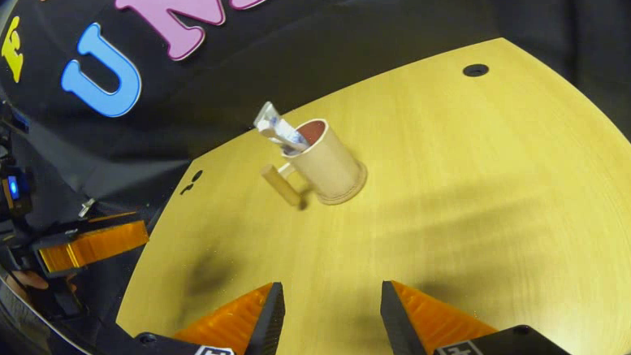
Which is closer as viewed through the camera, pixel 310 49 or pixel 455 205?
pixel 455 205

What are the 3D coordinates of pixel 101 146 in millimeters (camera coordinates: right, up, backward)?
(-838, 133, -763)

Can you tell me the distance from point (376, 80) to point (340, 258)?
478mm

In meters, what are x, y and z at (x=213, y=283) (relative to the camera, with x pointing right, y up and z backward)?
(-0.183, -0.216, -0.406)

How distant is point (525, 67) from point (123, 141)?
117.0 centimetres

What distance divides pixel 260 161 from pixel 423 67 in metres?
0.461

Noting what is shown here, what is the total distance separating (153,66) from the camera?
52.2cm

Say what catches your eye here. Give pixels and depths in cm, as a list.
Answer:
- toothpaste (278, 128): 32.9 cm

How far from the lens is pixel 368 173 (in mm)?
384

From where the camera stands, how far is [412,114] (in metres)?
0.421

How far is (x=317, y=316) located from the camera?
259 mm

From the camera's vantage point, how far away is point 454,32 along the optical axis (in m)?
0.448

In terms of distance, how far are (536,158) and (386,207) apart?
206 millimetres

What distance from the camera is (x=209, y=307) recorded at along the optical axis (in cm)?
36.6

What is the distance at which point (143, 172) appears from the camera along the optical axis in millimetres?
876

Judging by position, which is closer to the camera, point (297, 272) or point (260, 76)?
point (297, 272)

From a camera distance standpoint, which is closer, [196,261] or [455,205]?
[455,205]

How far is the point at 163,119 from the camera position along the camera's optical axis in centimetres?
69.2
